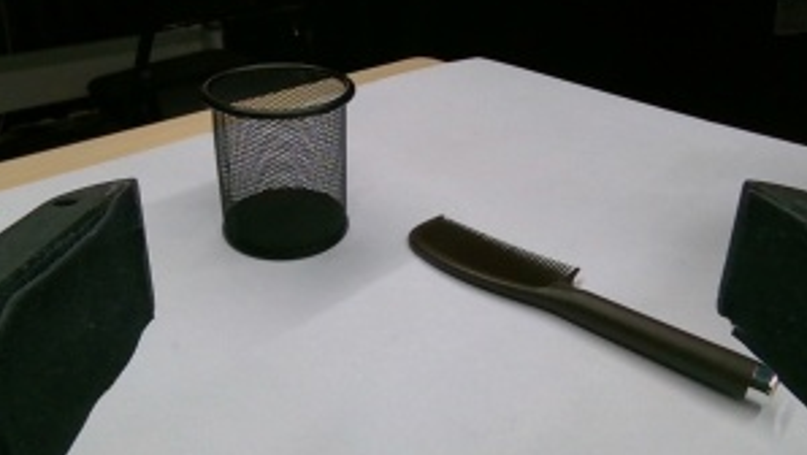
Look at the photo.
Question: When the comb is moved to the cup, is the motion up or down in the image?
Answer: up

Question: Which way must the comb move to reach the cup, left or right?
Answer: left

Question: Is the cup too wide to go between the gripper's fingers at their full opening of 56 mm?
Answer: yes

